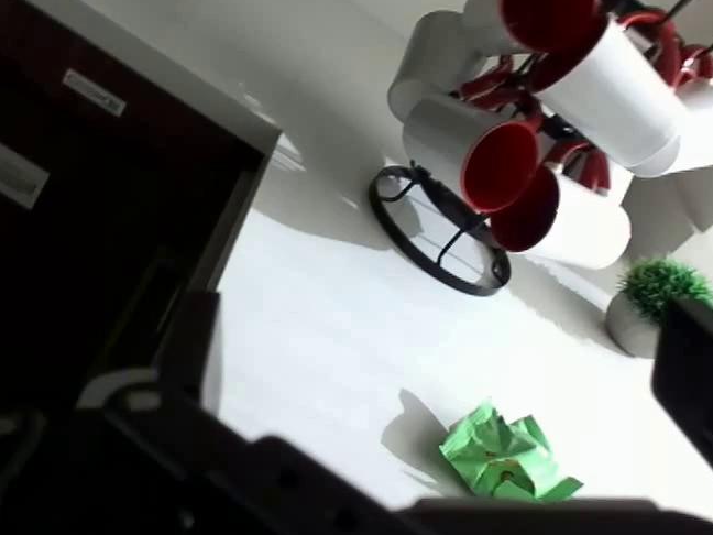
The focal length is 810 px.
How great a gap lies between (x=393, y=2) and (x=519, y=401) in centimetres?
88.4

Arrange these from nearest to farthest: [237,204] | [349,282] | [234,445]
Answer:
[234,445] < [349,282] < [237,204]

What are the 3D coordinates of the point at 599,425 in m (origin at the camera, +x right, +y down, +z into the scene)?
(0.242, 0.158, 0.845)

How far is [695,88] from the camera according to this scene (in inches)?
31.14

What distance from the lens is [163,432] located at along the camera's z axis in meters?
0.107

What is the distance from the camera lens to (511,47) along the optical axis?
76.2cm

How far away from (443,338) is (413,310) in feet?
0.128

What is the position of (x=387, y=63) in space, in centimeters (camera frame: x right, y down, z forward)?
(4.9, -33.1, 130.4)

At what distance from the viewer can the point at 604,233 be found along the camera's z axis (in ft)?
2.710

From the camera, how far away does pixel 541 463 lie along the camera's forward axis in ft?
2.115

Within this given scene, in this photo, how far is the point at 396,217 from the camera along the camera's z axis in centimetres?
88.3

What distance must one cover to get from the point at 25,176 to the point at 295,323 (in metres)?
0.500

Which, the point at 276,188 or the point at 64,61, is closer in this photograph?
the point at 276,188

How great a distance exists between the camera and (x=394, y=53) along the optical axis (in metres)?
1.358

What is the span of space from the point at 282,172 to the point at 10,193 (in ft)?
1.286

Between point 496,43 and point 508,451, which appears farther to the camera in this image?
point 496,43

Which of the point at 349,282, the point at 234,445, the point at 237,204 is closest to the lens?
the point at 234,445

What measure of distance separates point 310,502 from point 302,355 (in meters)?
0.553

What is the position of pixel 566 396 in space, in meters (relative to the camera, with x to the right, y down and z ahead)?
(0.211, 0.131, 0.850)

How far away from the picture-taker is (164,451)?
102 millimetres

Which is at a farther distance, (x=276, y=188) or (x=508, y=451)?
(x=276, y=188)

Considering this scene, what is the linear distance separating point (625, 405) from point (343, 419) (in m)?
0.425

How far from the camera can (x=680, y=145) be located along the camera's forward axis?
74.3 cm
